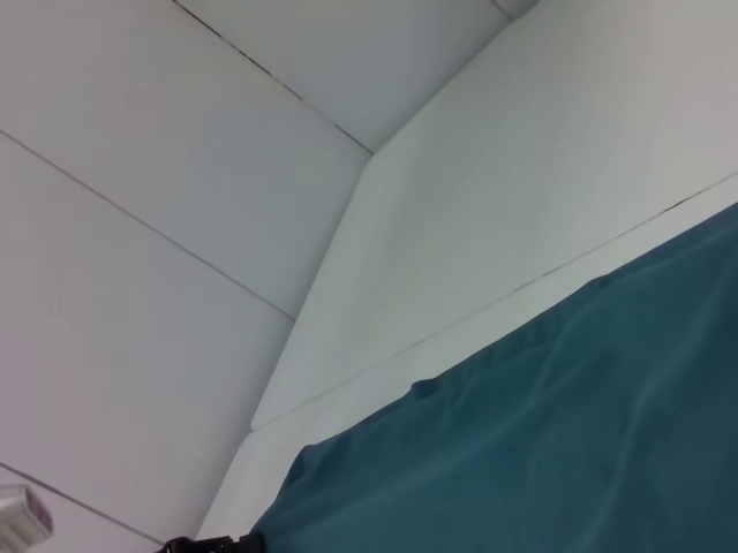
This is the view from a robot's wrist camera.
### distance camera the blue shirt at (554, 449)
37 centimeters

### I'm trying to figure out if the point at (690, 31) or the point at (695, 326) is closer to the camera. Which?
The point at (695, 326)

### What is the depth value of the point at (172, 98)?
109 centimeters

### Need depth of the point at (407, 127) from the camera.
120 centimeters

